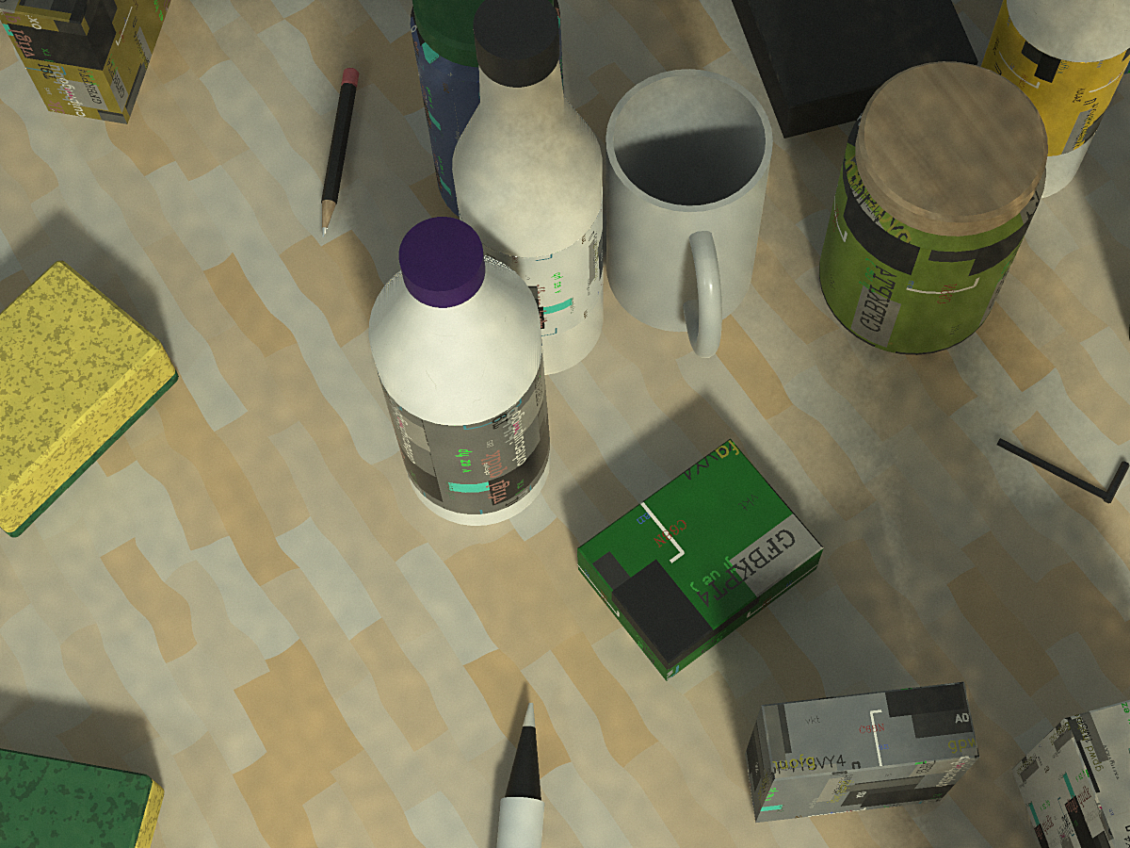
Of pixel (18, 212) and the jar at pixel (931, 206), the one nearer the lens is the jar at pixel (931, 206).
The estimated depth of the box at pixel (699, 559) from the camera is 74.7 centimetres.
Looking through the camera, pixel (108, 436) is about 79.8 centimetres away.
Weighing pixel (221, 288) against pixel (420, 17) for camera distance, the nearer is pixel (420, 17).
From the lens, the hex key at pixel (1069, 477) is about 78.6 centimetres away.
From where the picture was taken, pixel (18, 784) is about 71.8 centimetres away.
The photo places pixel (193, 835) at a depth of 73.7 centimetres.
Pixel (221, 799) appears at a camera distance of 74.2 centimetres.
